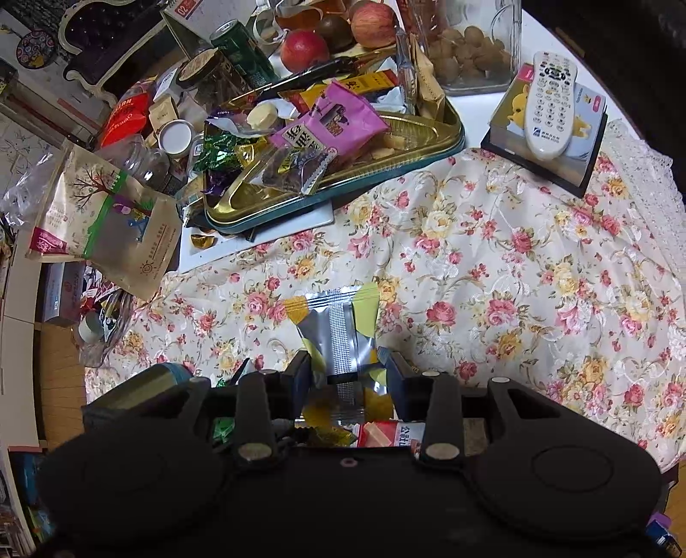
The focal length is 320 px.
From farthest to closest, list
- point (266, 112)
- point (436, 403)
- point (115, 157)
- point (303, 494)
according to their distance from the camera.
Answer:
point (115, 157) > point (266, 112) > point (436, 403) > point (303, 494)

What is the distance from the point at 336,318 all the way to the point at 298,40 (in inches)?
17.34

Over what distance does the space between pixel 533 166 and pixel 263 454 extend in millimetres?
342

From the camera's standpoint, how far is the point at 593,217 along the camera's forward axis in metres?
0.247

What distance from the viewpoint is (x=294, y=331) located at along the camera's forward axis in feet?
1.050

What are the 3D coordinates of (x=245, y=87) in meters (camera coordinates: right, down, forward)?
(-0.164, -0.302, 0.412)

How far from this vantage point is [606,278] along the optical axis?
0.758ft

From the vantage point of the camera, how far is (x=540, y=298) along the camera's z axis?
0.828 feet

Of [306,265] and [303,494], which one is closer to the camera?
[303,494]

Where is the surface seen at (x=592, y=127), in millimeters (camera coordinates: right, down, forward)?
(250, -160, 232)

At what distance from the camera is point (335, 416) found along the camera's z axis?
137 millimetres

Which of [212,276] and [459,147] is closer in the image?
[459,147]

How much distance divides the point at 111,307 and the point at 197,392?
45.3 centimetres

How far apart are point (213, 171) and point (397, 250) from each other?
0.216 m

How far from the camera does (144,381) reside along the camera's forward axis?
1.193ft

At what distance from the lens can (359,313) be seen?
0.468 feet

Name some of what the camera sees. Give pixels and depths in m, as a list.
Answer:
- silver-and-yellow packet [338,330]: 0.142 m
- heaped tray [386,167]: 0.298 m
- floral tablecloth [492,266]: 0.275 m

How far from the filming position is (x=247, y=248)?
35.1cm
